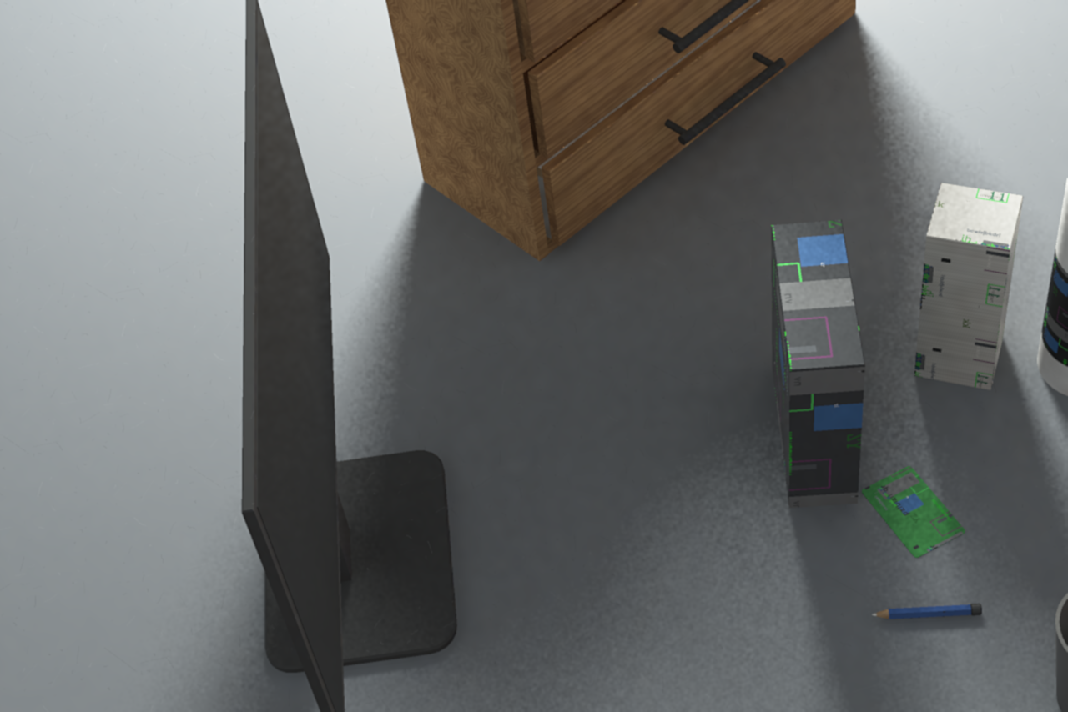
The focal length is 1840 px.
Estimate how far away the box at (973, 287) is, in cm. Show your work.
Actual size: about 7.5 cm
Edges: (923, 280), (1009, 292)
Apparent size = sqrt((1009 - 923)^2 + (292 - 280)^2) = 87 px
Distance from the camera = focal length * actual size / apparent size = 1840 * 7.5 / 87 = 158.6 cm
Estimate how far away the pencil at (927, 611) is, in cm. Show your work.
Actual size: about 9.1 cm
Edges: (873, 614), (981, 609)
Apparent size = sqrt((981 - 873)^2 + (614 - 609)^2) = 108 px
Distance from the camera = focal length * actual size / apparent size = 1840 * 9.1 / 108 = 155.0 cm
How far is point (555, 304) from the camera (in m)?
1.85
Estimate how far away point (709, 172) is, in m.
1.95
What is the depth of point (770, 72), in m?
1.93
